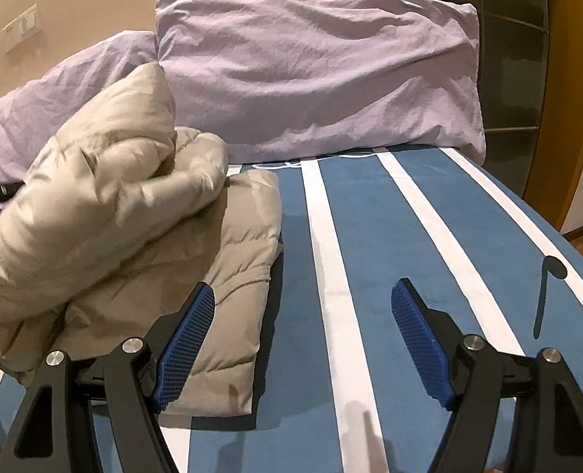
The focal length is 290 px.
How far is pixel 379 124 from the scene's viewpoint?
1.488 feet

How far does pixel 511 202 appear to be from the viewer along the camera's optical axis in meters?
0.32

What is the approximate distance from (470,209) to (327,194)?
0.636 feet

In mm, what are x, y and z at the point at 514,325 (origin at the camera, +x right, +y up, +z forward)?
(190, -83, 192)

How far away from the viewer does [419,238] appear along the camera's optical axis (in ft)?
0.98

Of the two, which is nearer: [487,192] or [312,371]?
[312,371]

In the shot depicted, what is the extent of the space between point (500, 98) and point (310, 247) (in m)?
1.18

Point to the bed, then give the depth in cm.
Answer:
[422,280], 25.3 cm

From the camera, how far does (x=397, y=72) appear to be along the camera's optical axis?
1.410ft

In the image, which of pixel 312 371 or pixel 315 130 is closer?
pixel 312 371

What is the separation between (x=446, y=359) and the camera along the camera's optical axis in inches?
2.66

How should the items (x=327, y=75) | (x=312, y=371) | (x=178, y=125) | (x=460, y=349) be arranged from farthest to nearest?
(x=178, y=125) → (x=327, y=75) → (x=312, y=371) → (x=460, y=349)

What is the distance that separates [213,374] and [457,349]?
5.53 inches

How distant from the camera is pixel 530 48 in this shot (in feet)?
2.45

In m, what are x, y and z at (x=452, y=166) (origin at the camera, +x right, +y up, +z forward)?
(0.263, 0.110, 0.419)

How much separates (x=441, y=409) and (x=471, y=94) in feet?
1.95

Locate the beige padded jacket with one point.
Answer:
(113, 242)

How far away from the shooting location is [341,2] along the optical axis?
1.343 feet

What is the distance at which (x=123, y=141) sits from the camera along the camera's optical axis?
16.8cm
